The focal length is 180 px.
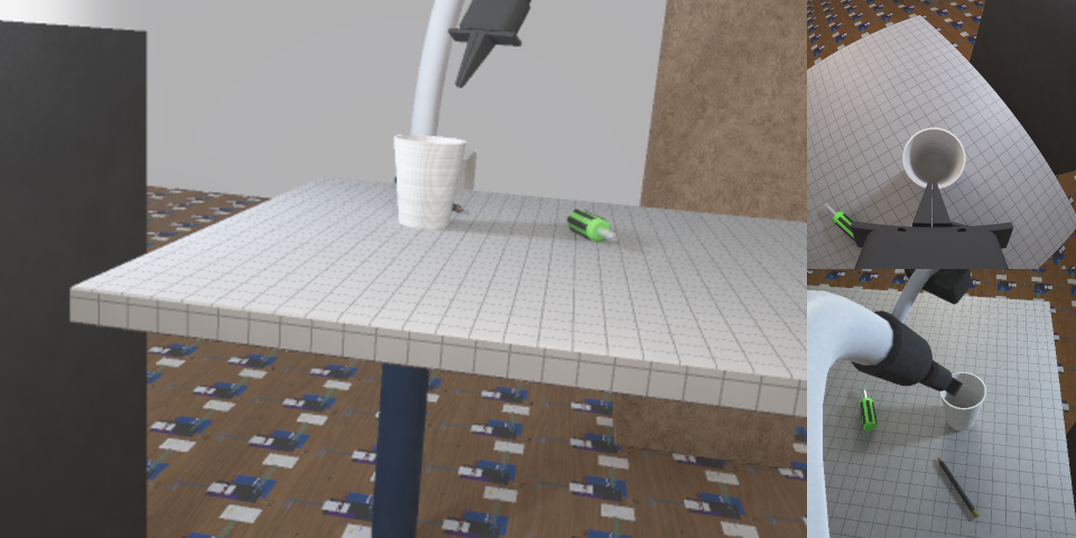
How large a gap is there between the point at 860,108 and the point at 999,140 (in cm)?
29.9

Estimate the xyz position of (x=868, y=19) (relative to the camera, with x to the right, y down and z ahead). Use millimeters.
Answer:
(-781, -1252, 1573)

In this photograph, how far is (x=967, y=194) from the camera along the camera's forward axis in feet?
1.040

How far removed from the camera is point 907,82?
387 mm

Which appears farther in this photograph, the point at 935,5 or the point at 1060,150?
the point at 935,5

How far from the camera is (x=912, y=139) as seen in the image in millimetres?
242

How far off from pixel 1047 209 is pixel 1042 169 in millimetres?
85

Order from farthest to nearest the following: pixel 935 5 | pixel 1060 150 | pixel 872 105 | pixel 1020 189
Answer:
pixel 935 5
pixel 1060 150
pixel 872 105
pixel 1020 189

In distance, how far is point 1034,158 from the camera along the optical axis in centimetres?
34.8

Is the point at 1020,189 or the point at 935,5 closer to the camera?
the point at 1020,189

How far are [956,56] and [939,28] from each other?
1.395 metres

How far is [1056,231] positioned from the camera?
0.296 metres

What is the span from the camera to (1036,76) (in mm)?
588

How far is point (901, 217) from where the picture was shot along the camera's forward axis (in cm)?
29.6

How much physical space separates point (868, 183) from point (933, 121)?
0.578 ft

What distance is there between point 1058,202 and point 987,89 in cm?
30.1

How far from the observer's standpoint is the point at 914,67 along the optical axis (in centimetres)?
40.2

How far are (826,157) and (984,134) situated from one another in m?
0.328

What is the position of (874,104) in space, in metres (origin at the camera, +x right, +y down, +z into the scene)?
(-0.141, -0.064, 0.365)

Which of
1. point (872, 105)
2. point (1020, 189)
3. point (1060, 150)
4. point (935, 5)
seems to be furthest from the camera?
point (935, 5)

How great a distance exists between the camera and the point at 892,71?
0.395 metres

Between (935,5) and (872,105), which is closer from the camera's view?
(872,105)

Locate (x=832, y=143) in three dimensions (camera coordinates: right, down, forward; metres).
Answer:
(-0.228, 0.018, 0.330)
